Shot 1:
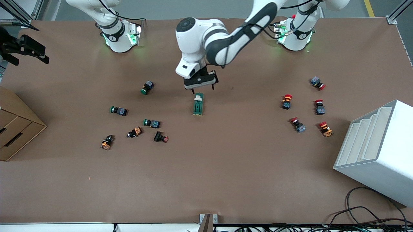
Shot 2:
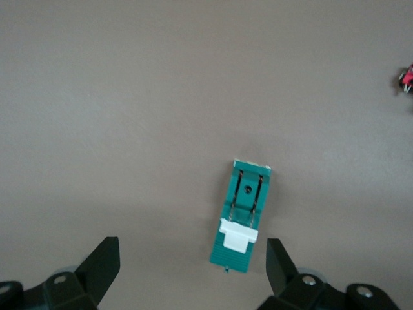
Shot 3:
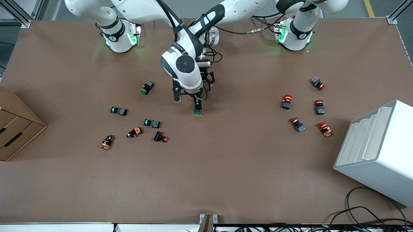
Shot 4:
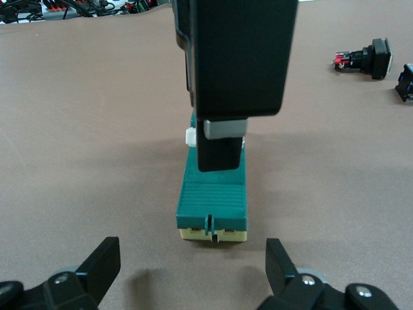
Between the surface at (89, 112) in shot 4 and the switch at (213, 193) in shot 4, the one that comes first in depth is the switch at (213, 193) in shot 4.
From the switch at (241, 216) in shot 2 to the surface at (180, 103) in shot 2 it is sixteen centimetres.
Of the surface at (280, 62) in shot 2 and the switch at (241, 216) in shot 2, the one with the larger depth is the surface at (280, 62) in shot 2.
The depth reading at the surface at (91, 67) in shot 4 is forty-one centimetres.
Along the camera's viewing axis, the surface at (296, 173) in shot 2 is thirty-one centimetres out.
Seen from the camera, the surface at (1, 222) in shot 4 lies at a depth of nineteen centimetres.
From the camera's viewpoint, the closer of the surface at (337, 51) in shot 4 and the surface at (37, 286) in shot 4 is the surface at (37, 286) in shot 4.
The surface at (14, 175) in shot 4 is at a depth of twenty-three centimetres.
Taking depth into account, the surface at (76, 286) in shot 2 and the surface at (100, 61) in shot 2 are thirty-two centimetres apart.
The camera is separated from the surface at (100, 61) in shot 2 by thirty-five centimetres.
